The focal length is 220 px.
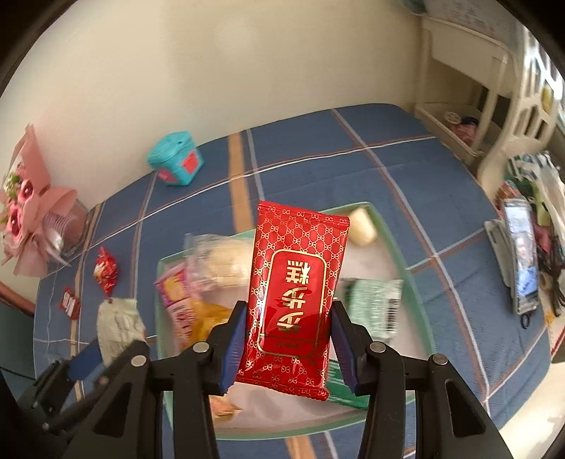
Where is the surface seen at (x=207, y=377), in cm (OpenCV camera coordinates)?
(-2.8, 4.6, 6.4)

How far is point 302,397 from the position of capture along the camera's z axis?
0.618ft

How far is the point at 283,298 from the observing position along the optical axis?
117mm

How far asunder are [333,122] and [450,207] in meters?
0.29

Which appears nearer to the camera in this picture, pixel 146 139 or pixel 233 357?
pixel 233 357

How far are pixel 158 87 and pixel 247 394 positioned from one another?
21.01 inches

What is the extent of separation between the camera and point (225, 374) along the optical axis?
0.227ft

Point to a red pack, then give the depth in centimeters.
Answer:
(293, 293), 11.8 centimeters

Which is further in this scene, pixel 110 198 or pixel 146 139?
pixel 110 198

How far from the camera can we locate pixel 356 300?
0.20 m

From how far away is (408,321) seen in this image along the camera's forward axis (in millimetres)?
203

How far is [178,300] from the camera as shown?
0.21m

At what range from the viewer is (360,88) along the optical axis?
1.268 ft

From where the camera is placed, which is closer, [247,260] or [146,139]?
[247,260]

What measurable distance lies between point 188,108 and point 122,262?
0.34 m

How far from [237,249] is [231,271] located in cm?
2.5

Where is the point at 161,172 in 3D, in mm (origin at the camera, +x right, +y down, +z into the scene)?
(-236, -145, 344)

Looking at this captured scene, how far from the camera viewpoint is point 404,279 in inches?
8.26
